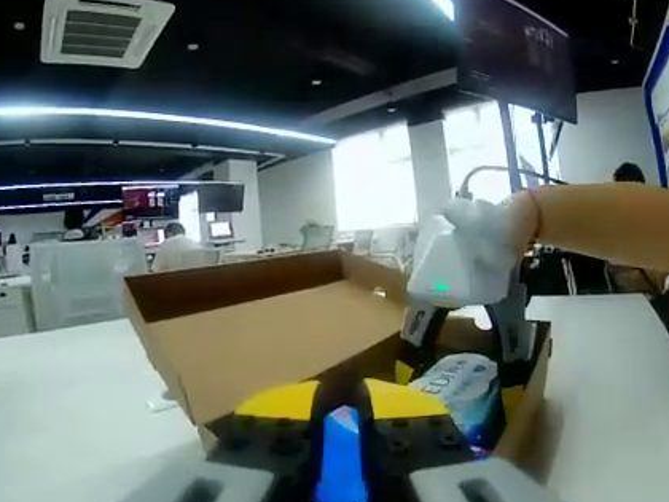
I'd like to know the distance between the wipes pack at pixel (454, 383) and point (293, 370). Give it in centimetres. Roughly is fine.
Around 14 cm, point to point.
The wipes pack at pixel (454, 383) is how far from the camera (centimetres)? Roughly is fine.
Maybe 27 cm.
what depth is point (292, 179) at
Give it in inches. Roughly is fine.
I'd say 223 in.
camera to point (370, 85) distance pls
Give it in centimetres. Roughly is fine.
Depth: 390 cm.
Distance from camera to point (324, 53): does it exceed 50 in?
yes
